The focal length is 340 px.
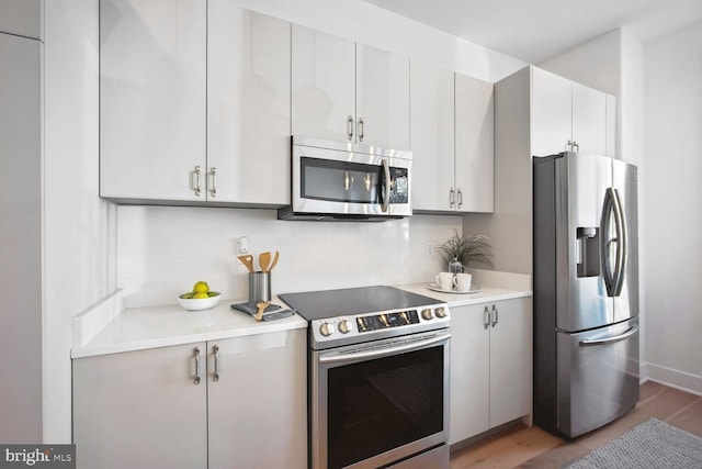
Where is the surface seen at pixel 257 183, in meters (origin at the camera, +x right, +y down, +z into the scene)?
(-0.49, -0.26, 1.77)

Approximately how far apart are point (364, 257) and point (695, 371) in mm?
2860

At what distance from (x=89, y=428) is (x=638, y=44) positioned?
4552mm

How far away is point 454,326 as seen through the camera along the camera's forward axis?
1996 mm

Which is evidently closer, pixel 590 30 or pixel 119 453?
pixel 119 453

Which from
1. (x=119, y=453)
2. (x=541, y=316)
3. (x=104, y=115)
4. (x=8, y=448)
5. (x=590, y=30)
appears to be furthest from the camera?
(x=590, y=30)

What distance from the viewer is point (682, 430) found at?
224cm

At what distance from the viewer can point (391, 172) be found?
2100 millimetres

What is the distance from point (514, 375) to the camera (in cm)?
224

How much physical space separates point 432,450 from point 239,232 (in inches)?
64.1

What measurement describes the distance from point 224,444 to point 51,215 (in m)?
1.07

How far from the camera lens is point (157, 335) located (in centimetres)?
132

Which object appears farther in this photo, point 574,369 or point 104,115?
point 574,369

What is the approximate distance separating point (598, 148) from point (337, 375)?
271 cm

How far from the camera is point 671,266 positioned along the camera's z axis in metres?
2.87

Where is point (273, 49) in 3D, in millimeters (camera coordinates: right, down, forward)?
(-415, -988, 1811)

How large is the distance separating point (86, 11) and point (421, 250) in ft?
7.72

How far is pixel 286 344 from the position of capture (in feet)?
4.98

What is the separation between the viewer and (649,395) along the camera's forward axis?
2.72m

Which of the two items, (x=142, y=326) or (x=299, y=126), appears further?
(x=299, y=126)

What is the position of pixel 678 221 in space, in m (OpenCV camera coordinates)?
(2.74, -0.11, 2.83)

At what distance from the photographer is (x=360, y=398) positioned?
5.26 feet

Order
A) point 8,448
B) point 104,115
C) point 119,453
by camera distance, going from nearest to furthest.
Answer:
point 8,448
point 119,453
point 104,115
